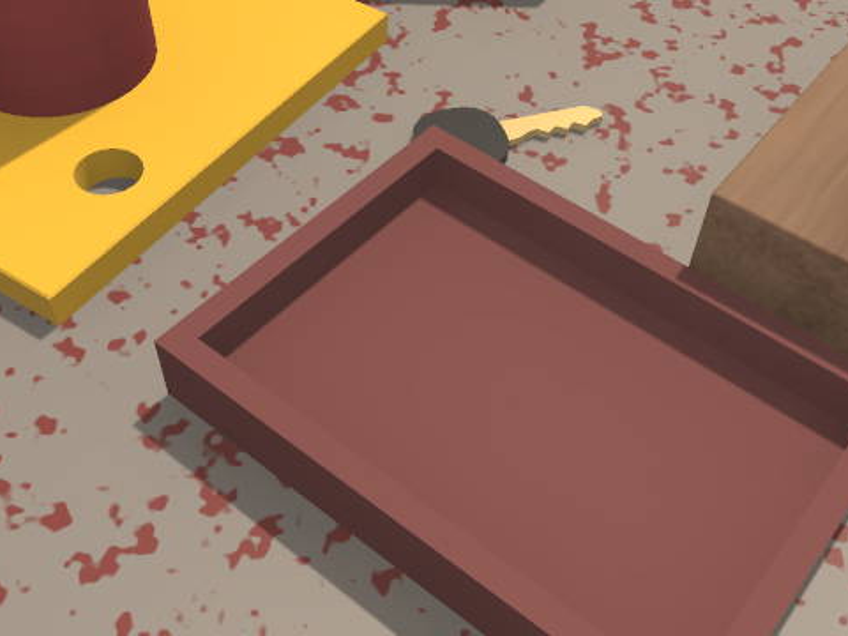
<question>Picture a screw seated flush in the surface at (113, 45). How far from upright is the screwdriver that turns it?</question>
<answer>90°</answer>
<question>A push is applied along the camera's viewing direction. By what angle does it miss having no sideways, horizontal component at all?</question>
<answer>40°</answer>
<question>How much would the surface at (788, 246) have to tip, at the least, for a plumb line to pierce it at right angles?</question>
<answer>90°</answer>
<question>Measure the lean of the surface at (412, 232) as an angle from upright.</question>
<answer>90°</answer>
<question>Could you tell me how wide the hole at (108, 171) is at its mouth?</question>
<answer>1.4 cm</answer>
